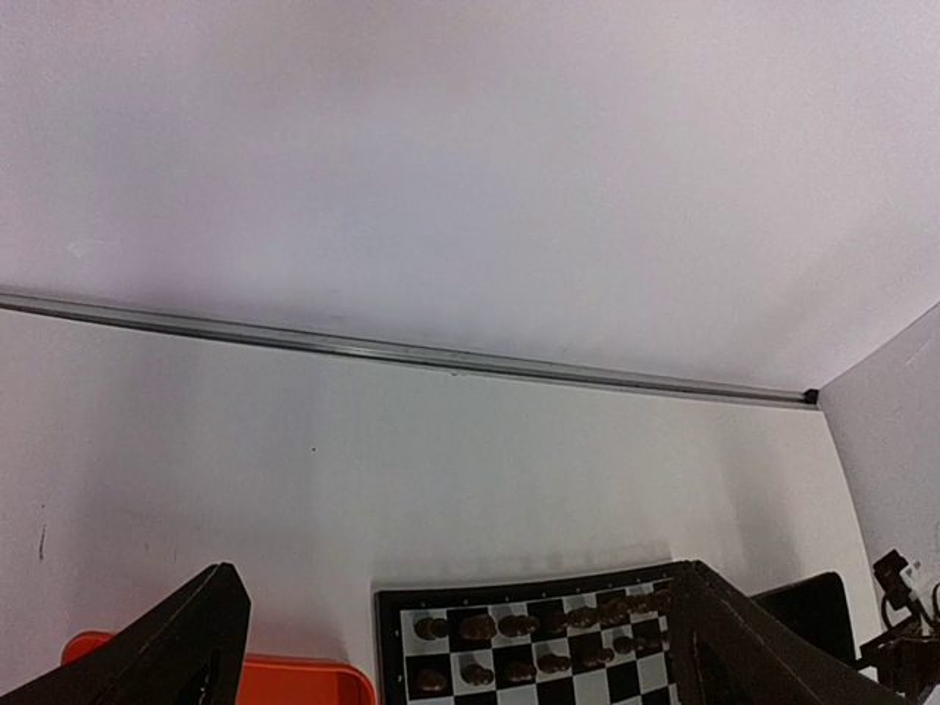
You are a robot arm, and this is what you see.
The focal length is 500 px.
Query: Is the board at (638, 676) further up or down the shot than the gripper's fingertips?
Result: Down
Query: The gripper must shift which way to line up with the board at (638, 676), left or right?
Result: Right
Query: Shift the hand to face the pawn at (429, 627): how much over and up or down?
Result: 1.8 centimetres to the left, 20.7 centimetres down
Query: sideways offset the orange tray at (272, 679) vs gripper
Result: 11.9 centimetres to the left
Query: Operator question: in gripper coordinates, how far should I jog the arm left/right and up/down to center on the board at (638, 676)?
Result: 14.7 centimetres to the right, 29.5 centimetres down
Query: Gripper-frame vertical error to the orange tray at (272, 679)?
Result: 21.9 centimetres down
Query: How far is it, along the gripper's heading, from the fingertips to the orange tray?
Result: 8.0 centimetres
